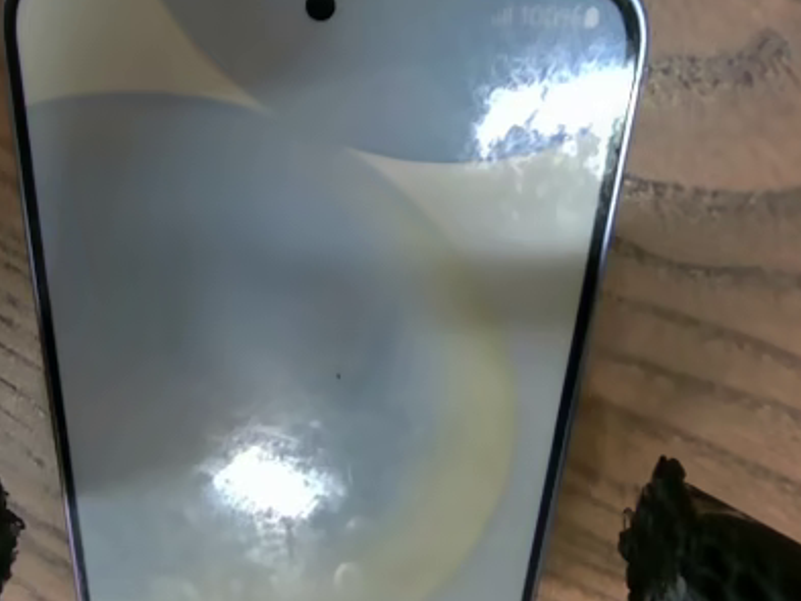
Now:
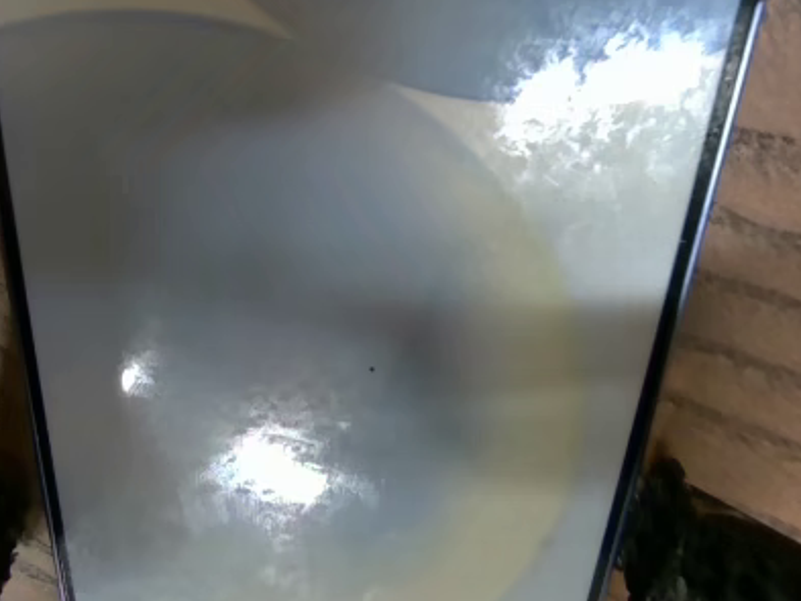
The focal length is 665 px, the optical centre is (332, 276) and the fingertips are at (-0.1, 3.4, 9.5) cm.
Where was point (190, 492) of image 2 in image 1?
[187, 483]
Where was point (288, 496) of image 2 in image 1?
[270, 485]
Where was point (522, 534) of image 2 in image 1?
[469, 514]
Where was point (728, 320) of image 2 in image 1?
[639, 336]
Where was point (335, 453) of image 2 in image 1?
[308, 447]
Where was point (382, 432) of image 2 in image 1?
[347, 427]
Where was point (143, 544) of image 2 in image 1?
[148, 529]
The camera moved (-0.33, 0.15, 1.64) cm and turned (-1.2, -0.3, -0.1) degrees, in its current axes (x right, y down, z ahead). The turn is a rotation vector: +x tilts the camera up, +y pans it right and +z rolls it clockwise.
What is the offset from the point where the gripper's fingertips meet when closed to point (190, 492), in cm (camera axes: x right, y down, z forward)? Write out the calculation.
Match in image 1: (187, 483)
Lens distortion: small
With the camera's turn undone = (187, 483) rotated by (1.2, 0.3, 0.1) degrees = (191, 467)
Disparity in y = 467 − 492 = -25 px
Pixels from centre = 467 − 276 = 191 px
Depth = (focal length × move down − pixels from centre × move ahead) / disparity = (665 × 0.15 − 191 × 1.64) / (-25) = (99.75 − 313.24) / (-25) = -213.49 / (-25) = 8.5 cm
Right of the camera = (x − centre x) × depth / focal length = (190 − 332) × 8.5 / 665 = -1.8 cm
Down from the camera = (y − centre y) × depth / focal length = (492 − 276) × 8.5 / 665 = 2.8 cm
Offset = (right, down, depth) − fingertips = (-1.8, 2.8, 8.5) − (-0.1, 3.4, 9.5) = (-1.7, -0.6, -1.0) cm
If I closed now, would that point be between the fingertips? yes
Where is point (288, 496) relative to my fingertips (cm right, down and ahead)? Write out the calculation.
Match in image 1: (270, 485)
Lens distortion: small
With the camera's turn undone = (270, 485) rotated by (1.2, 0.3, 0.1) degrees = (274, 470)
Disparity in y = 470 − 496 = -26 px
Pixels from centre = 470 − 276 = 194 px
Depth = (focal length × move down − pixels from centre × move ahead) / disparity = (665 × 0.15 − 194 × 1.64) / (-26) = (99.75 − 318.16) / (-26) = -218.41 / (-26) = 8.4 cm
Right of the camera = (x − centre x) × depth / focal length = (288 − 332) × 8.4 / 665 = -0.6 cm
Down from the camera = (y − centre y) × depth / focal length = (496 − 276) × 8.4 / 665 = 2.8 cm
Offset = (right, down, depth) − fingertips = (-0.6, 2.8, 8.4) − (-0.1, 3.4, 9.5) = (-0.5, -0.6, -1.1) cm
If I closed now, would that point be between the fingertips? maybe
